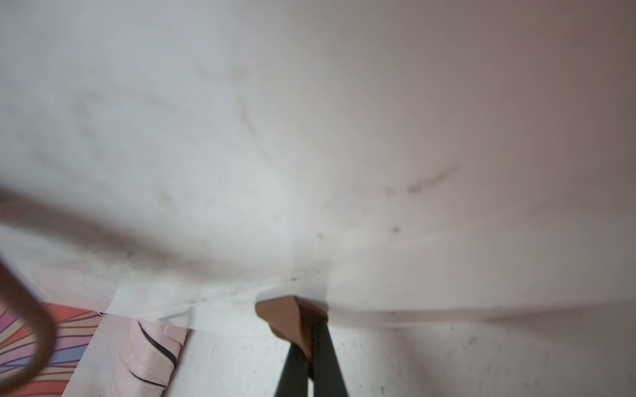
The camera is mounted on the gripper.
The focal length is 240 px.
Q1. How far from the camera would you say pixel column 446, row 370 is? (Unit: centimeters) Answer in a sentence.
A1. The distance from the camera to pixel column 446, row 370 is 9.2 cm.

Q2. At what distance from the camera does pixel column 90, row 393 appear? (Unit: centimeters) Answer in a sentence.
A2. The distance between the lens and pixel column 90, row 393 is 33.5 cm.

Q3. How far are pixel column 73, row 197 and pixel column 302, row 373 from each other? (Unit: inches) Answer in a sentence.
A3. The segment joining pixel column 73, row 197 and pixel column 302, row 373 has a length of 2.6 in.

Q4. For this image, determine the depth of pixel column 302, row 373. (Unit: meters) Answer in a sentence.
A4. In this image, the depth of pixel column 302, row 373 is roughly 0.067 m.

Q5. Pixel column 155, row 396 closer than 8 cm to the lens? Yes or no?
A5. no

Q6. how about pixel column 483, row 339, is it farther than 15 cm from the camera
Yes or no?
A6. no

